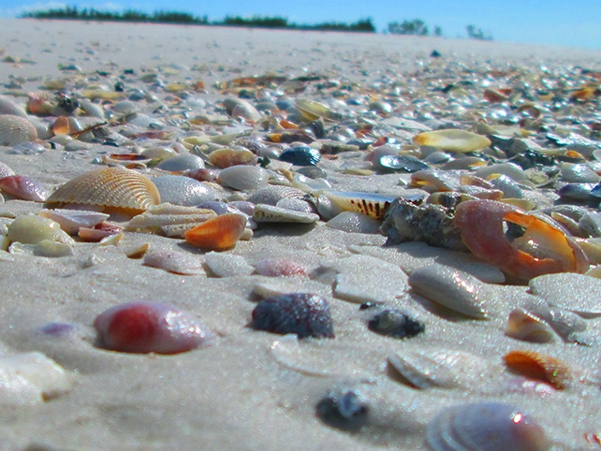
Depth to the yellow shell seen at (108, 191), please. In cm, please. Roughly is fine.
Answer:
35
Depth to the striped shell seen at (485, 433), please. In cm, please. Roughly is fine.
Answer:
19
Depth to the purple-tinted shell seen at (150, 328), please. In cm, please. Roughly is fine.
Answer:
22
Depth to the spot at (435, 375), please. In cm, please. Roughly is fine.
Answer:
22
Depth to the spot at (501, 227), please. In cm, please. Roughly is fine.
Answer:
31
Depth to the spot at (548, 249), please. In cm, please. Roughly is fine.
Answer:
31
